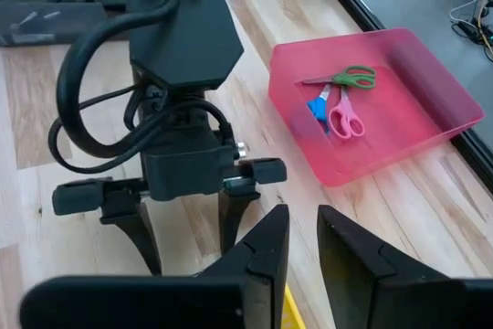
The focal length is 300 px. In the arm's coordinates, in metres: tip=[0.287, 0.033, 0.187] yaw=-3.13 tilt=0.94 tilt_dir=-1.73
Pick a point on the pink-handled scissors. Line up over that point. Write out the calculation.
Pink-handled scissors: at (345, 123)
Spot straight below the gripper: (238, 298)
Gap right in the image ≈ 0.131 m
Gap up in the image ≈ 0.224 m
Image right, in the arm's axes = (cos(yaw), sin(yaw)) = (cos(-3.13), sin(-3.13)) = (-1.000, -0.012)
Image up, in the arm's axes = (-sin(yaw), cos(yaw)) = (0.012, -1.000)
Move = gap right * image right + gap up * image up = 0.131 * (-1.000, -0.012) + 0.224 * (0.012, -1.000) = (-0.128, -0.226) m
New position = tip + move = (0.287, 0.033) + (-0.128, -0.226) = (0.159, -0.193) m
Distance to move = sqrt((-0.128)^2 + (-0.226)^2) = 0.260 m
Lined up before moving (within 0.02 m)? 0.260 >= 0.02, so no
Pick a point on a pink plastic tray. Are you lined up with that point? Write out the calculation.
Pink plastic tray: at (418, 109)
Spot straight below the gripper: (238, 298)
Gap right in the image ≈ 0.270 m
Gap up in the image ≈ 0.288 m
Image right, in the arm's axes = (cos(yaw), sin(yaw)) = (cos(-3.13), sin(-3.13)) = (-1.000, -0.012)
Image up, in the arm's axes = (-sin(yaw), cos(yaw)) = (0.012, -1.000)
Move = gap right * image right + gap up * image up = 0.270 * (-1.000, -0.012) + 0.288 * (0.012, -1.000) = (-0.267, -0.291) m
New position = tip + move = (0.287, 0.033) + (-0.267, -0.291) = (0.020, -0.258) m
Distance to move = sqrt((-0.267)^2 + (-0.291)^2) = 0.395 m
Lined up (within 0.02 m)? 0.395 >= 0.02, so no
